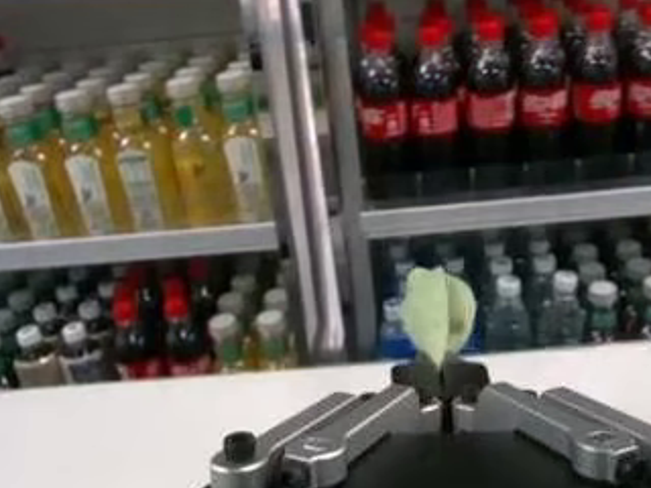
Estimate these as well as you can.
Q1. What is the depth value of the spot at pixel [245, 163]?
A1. about 91.1 centimeters

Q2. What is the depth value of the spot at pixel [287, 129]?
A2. about 77.2 centimeters

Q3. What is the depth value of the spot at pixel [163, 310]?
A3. about 106.4 centimeters

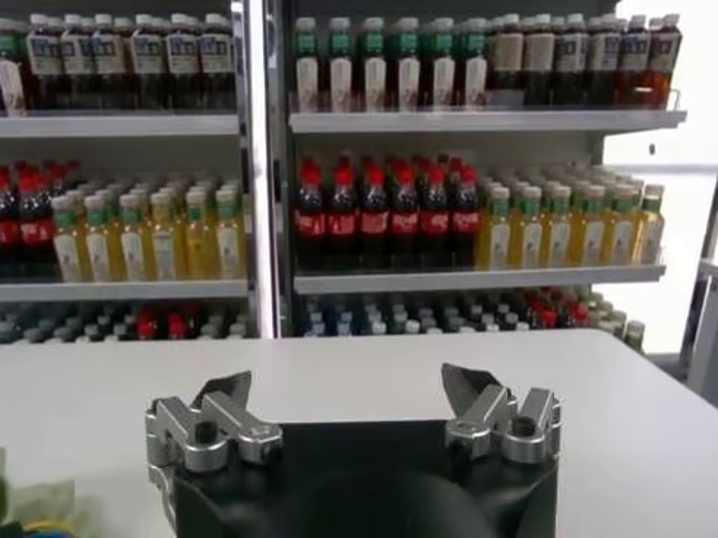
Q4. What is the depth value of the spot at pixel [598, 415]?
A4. about 48.0 centimeters

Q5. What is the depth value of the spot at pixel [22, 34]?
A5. about 97.7 centimeters

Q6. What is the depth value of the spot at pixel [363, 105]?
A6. about 107.8 centimeters

